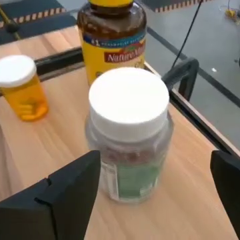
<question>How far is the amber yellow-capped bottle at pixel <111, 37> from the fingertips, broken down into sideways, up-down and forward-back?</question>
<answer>That's 3.6 centimeters to the left, 5.9 centimeters up and 12.5 centimeters forward.</answer>
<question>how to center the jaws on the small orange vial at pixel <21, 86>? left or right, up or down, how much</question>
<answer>13.0 centimeters to the left and 1.1 centimeters up, roughly.</answer>
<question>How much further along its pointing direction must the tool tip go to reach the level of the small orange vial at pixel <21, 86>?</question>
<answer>12.3 centimeters.</answer>
